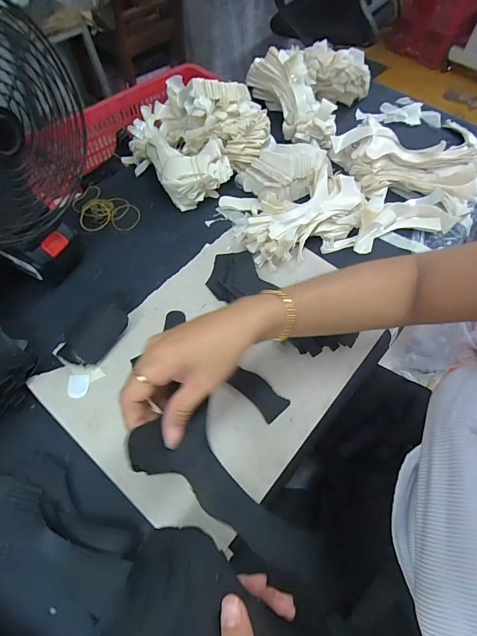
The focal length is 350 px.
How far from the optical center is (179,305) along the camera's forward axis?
470mm

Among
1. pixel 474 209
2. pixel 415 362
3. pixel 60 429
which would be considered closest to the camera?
pixel 60 429

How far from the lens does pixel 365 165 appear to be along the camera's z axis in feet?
1.797

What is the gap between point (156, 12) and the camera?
1605 millimetres

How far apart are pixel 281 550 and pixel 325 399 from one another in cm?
17.5

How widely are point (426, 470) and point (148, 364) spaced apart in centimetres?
21.8

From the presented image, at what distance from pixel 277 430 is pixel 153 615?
204 mm

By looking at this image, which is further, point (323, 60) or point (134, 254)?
point (323, 60)

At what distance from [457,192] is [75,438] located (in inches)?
25.37

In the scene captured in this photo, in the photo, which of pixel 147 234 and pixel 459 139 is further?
pixel 459 139

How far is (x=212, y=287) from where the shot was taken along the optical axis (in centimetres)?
48.5

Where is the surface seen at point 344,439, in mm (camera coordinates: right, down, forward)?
(152, 174, 506)

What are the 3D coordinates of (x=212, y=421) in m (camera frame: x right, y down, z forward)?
(-0.030, 0.116, 0.395)

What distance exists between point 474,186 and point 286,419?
473mm

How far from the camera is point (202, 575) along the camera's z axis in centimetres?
25.2

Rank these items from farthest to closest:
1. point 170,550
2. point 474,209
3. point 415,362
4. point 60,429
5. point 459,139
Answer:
point 415,362, point 459,139, point 474,209, point 60,429, point 170,550

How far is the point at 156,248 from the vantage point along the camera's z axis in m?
0.529

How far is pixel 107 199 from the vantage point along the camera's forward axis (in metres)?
0.562

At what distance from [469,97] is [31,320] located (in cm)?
265.9

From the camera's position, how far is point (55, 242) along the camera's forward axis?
45.4 cm

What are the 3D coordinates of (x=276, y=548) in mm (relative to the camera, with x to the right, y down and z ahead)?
(29, 178, 272)

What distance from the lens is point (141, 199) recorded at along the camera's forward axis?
565 mm

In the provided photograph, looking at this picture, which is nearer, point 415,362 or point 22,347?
point 22,347
